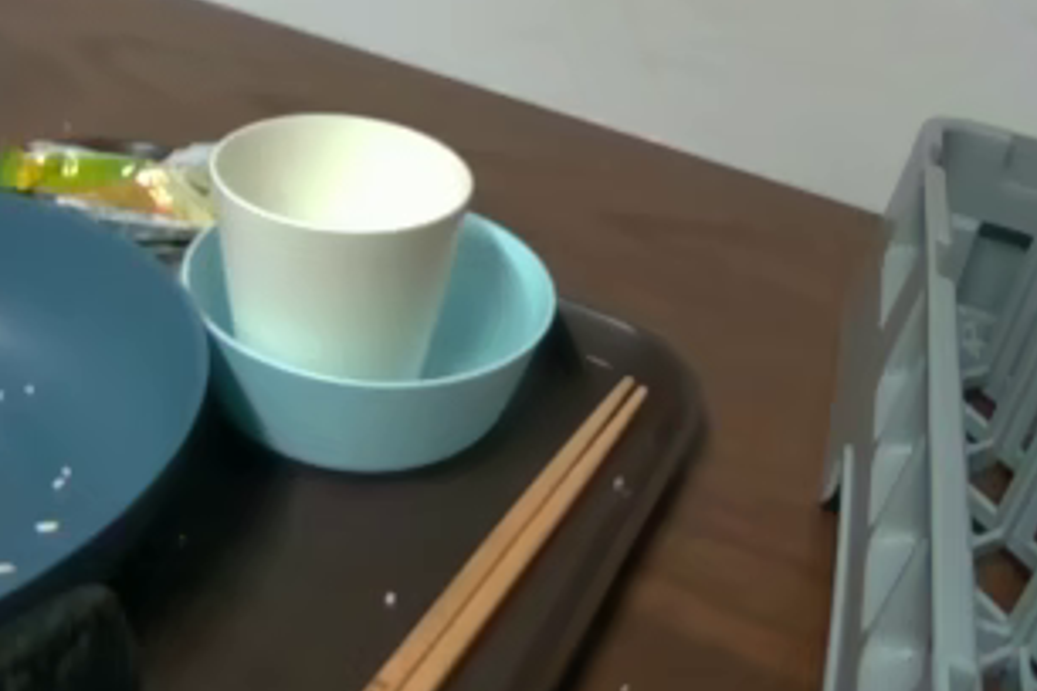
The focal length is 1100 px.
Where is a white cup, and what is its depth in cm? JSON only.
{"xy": [340, 184], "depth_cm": 34.9}
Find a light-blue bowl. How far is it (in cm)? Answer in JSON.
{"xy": [333, 421], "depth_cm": 33.0}
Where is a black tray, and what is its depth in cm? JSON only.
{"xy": [296, 563], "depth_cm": 31.0}
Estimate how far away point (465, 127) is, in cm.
59.8
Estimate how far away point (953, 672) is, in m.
0.196
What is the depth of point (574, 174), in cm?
57.7
